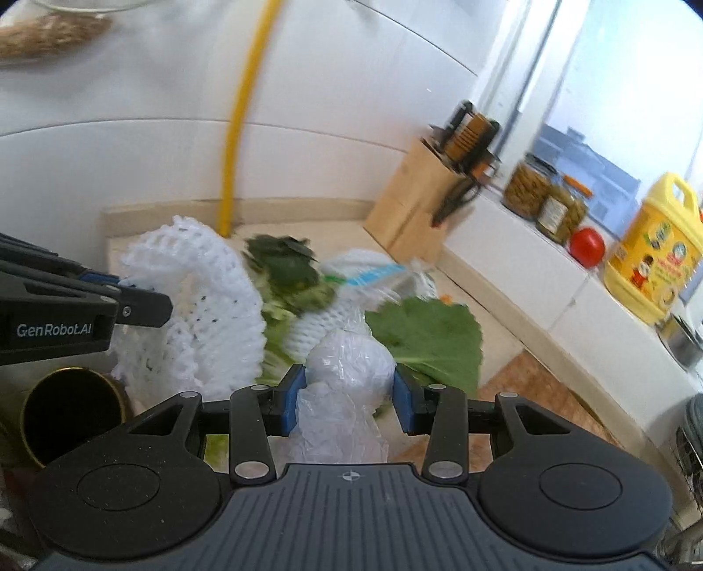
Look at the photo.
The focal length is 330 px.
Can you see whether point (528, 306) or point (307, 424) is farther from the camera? Point (528, 306)
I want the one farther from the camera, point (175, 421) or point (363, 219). Point (363, 219)
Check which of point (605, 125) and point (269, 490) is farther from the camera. Point (605, 125)
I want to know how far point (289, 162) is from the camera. 19.9 inches
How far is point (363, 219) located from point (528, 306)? 14.9 inches
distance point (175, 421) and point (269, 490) 1.5 inches
